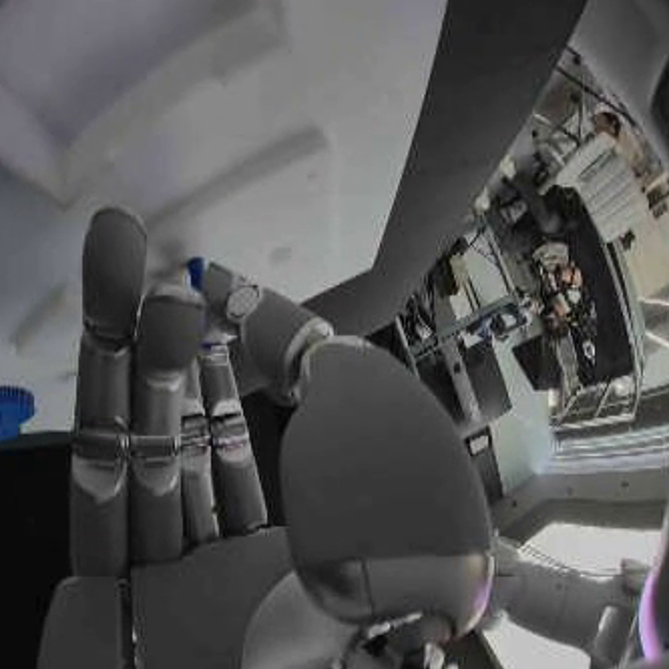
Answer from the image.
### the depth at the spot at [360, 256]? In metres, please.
0.229 m

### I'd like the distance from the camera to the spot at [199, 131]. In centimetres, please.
7.1 cm

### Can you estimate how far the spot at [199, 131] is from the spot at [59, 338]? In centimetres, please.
12.5 cm

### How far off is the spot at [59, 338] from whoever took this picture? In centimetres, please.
9.8 cm

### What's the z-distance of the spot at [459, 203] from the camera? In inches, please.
9.3 in

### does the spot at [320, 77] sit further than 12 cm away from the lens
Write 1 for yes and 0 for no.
0

